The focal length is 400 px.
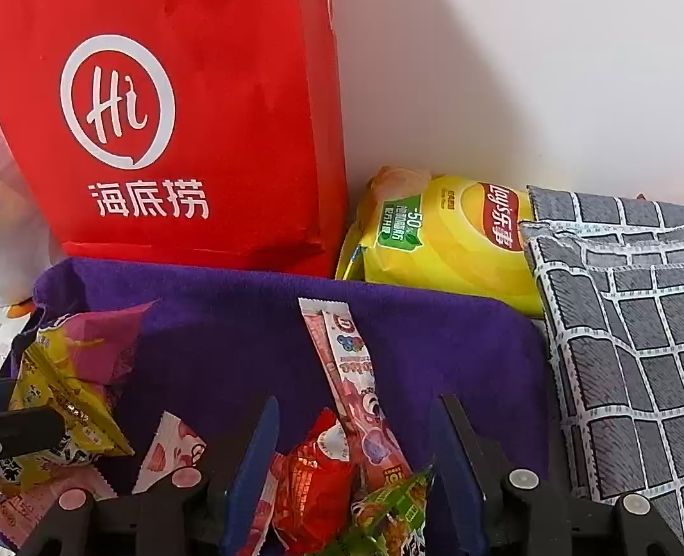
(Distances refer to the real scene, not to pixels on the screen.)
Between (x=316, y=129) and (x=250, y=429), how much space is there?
143 mm

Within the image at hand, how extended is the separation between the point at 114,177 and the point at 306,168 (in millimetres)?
125

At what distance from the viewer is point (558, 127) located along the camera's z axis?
265mm

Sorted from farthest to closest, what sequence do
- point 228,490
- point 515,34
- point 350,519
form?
point 515,34 > point 350,519 > point 228,490

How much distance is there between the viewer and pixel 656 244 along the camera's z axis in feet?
0.715

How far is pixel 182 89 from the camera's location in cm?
16.5

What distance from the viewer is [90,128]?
18.6 centimetres

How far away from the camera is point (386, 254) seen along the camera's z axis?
24.4 centimetres

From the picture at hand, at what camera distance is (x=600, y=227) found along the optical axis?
23.2 cm

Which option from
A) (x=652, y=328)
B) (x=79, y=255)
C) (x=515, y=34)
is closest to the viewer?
(x=652, y=328)

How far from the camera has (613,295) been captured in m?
0.215

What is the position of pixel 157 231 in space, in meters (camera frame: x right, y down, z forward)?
(-0.120, -0.032, 0.238)

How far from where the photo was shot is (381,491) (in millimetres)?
142

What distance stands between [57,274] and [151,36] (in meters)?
0.201

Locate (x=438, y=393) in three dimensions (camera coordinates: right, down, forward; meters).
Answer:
(0.053, 0.063, 0.206)

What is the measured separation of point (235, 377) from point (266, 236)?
0.283 ft

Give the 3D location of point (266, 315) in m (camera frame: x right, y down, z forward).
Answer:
(-0.048, 0.024, 0.246)

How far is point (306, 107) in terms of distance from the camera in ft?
0.545

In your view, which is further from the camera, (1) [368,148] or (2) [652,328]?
(1) [368,148]

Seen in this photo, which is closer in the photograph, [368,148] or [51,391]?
[51,391]

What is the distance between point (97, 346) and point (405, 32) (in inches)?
10.75

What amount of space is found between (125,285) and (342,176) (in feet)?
0.595

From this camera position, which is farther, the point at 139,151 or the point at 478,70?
the point at 478,70
